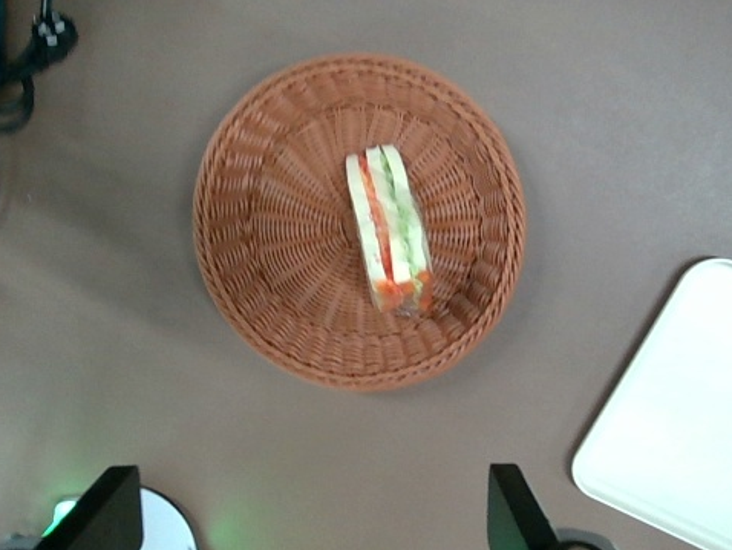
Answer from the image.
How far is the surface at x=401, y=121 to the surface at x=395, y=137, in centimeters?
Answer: It comes to 1.5 centimeters.
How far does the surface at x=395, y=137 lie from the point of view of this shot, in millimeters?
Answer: 536 millimeters or so.
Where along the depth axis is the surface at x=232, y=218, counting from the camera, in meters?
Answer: Roughly 0.559 meters.
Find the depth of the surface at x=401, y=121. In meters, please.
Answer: It's roughly 0.533 meters from the lens.
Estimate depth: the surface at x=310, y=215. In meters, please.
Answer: About 0.563 meters from the camera.
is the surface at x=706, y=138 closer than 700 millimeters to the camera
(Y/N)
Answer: Y.
